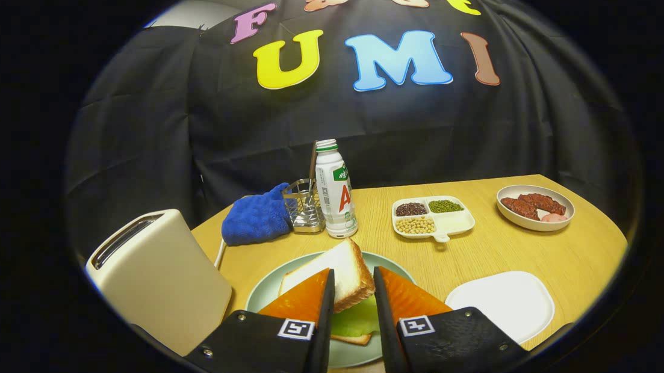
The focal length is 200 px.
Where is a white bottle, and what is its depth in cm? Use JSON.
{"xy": [334, 189], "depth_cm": 34.5}
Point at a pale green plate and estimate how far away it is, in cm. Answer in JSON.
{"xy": [263, 292], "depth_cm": 20.9}
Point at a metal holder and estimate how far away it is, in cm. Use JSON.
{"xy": [303, 206], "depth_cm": 40.8}
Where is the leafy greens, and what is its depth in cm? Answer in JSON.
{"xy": [355, 324], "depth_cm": 15.5}
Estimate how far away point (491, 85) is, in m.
0.498
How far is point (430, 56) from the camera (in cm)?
49.8
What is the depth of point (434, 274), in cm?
24.2
